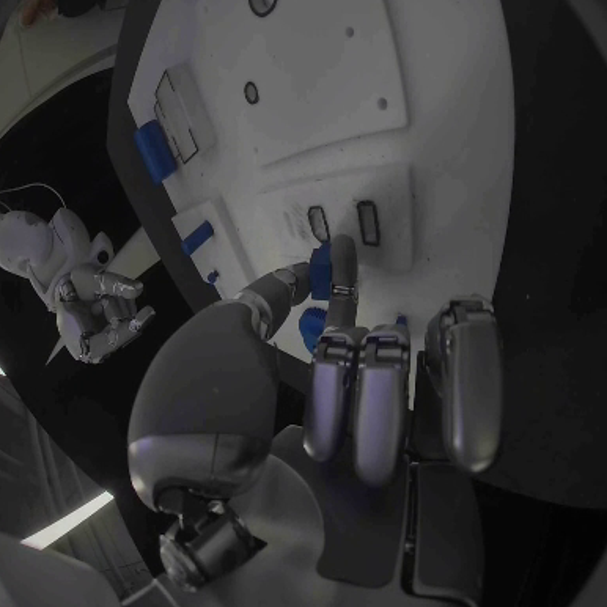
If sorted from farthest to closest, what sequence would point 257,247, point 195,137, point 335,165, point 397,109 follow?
point 257,247 > point 195,137 > point 335,165 > point 397,109

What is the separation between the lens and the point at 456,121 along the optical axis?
0.07 meters

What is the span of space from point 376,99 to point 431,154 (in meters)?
0.04

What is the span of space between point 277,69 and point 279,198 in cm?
7.4

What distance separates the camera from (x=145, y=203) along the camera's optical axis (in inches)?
16.35

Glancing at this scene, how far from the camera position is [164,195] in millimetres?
320

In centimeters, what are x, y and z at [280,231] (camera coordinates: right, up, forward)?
(-1.9, 4.8, 17.6)

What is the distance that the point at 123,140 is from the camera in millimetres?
310

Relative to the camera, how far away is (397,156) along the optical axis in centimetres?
9.9

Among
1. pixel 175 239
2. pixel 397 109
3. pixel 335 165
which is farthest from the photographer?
pixel 175 239

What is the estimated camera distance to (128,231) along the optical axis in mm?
1113

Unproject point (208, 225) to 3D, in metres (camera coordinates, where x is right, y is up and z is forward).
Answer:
(-0.110, 0.073, 0.228)

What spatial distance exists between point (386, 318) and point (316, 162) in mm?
110

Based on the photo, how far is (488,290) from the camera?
103 millimetres

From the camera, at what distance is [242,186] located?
182mm

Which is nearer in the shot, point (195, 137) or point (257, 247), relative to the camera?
point (195, 137)

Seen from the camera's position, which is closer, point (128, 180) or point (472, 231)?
point (472, 231)

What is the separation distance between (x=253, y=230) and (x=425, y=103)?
174 millimetres

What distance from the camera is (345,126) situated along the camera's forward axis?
97 mm

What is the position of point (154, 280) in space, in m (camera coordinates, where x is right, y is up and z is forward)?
(-1.043, 0.132, 1.294)

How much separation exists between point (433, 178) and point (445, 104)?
0.03m

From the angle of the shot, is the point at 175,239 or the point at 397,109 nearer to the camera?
the point at 397,109

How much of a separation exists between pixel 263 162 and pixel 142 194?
44.4 cm
